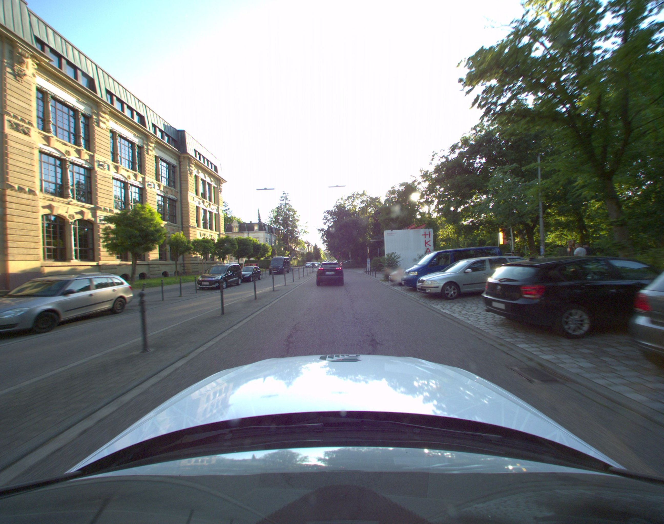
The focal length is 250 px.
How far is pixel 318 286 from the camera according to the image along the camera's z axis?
15.1 metres

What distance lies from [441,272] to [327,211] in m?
44.5

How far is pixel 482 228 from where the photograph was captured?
2650 centimetres

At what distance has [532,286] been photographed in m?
4.71

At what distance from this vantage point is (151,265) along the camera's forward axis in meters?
27.9

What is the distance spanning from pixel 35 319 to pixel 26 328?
270 millimetres

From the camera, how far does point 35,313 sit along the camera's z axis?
6.61 metres

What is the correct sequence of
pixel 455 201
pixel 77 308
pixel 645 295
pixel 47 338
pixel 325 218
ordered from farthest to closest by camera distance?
pixel 325 218
pixel 455 201
pixel 77 308
pixel 47 338
pixel 645 295

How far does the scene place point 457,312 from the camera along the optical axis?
6.86 meters

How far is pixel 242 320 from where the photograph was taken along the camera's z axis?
6545 mm

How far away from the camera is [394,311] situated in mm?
7456

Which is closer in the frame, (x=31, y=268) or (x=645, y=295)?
(x=645, y=295)

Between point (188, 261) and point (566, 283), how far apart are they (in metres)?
38.0

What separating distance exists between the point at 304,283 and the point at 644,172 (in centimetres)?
1911

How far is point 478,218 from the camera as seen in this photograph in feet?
84.4

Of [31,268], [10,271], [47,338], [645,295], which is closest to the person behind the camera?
[645,295]

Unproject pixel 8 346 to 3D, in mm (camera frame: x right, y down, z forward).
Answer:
(-7423, 1924, 5615)

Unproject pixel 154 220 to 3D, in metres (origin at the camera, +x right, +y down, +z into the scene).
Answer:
(-13.63, -2.94, 18.60)

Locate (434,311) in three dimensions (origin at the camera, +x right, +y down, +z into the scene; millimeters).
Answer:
(2885, 1483, 7359)

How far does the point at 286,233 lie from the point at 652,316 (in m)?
79.4

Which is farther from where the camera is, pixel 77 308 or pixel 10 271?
pixel 10 271

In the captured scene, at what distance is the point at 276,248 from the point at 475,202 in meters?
50.9

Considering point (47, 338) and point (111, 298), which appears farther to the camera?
point (111, 298)
